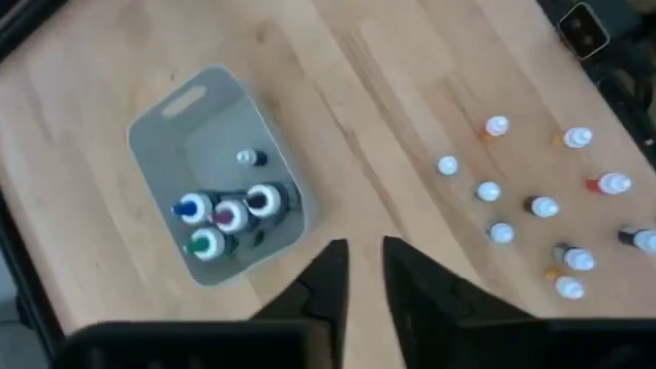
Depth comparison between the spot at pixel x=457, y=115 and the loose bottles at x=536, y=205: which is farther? spot at pixel x=457, y=115
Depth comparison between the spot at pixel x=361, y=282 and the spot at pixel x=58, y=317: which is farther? spot at pixel x=58, y=317
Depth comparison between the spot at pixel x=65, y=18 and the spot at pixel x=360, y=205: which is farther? spot at pixel x=65, y=18
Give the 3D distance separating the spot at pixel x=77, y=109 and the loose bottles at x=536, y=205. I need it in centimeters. 57.7
